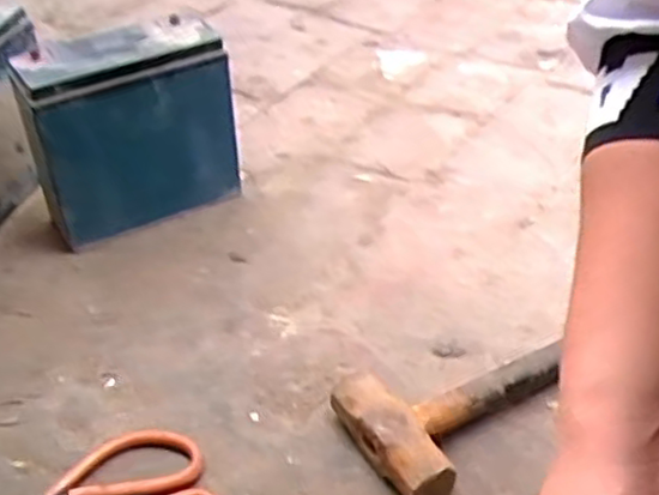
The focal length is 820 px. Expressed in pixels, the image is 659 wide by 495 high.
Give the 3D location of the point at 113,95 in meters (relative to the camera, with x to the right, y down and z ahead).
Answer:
(-0.185, -0.130, 0.704)

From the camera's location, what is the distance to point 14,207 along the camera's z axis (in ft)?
2.667

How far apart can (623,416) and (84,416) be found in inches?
16.94

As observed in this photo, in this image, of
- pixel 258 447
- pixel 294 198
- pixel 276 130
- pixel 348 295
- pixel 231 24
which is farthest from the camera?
pixel 231 24

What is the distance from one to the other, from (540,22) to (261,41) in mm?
381

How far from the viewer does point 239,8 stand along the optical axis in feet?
3.932

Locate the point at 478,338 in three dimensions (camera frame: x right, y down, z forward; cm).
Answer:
(12.0, 7.3, 65.8)

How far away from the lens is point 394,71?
1056 mm

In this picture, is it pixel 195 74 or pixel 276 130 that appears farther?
pixel 276 130

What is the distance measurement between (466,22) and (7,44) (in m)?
0.638

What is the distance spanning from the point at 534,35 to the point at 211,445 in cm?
75.8

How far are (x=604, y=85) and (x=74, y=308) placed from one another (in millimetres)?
505

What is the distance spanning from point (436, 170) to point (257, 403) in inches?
13.75

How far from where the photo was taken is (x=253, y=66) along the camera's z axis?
3.442 ft

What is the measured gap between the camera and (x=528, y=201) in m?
0.787

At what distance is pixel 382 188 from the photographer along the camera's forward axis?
0.827 m

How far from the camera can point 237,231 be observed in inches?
30.63

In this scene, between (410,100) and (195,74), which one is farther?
(410,100)

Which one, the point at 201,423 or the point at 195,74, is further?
the point at 195,74

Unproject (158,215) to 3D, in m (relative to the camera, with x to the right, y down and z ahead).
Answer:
(-0.165, -0.031, 0.792)

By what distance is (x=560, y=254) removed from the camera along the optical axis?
0.719m

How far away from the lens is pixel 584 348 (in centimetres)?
29.6

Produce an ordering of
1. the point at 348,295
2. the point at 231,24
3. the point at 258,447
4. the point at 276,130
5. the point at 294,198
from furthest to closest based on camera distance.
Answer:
the point at 231,24
the point at 276,130
the point at 294,198
the point at 348,295
the point at 258,447
